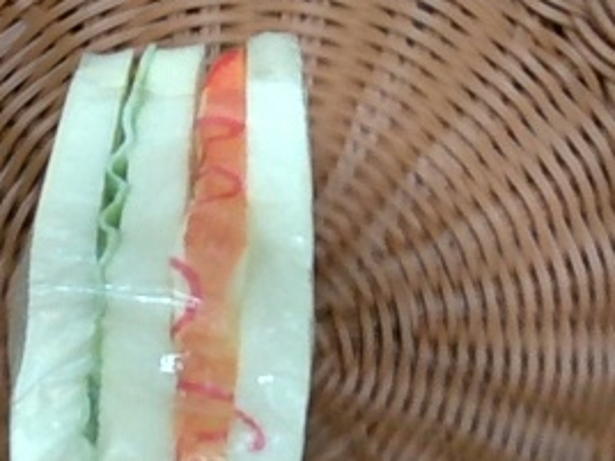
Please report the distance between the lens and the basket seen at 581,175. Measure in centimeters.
~24.1 cm

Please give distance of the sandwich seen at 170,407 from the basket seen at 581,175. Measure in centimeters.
~14.3 cm

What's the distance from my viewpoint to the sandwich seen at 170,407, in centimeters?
~14.0 cm

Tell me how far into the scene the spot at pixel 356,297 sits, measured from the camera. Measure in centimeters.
~24.6 cm

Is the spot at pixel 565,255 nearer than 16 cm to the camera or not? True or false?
false

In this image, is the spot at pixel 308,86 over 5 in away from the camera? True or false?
true

